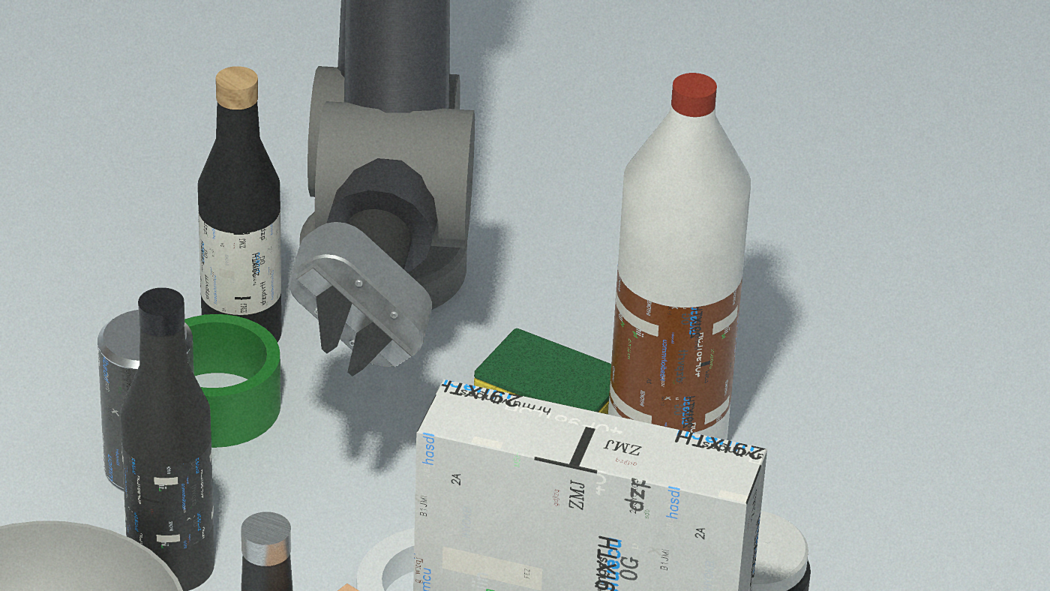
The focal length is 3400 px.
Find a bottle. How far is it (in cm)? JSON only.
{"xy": [240, 211], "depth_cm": 246.1}
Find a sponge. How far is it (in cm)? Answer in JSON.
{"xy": [546, 373], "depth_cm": 250.1}
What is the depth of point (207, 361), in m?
2.52
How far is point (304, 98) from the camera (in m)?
2.81
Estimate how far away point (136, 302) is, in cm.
259.1
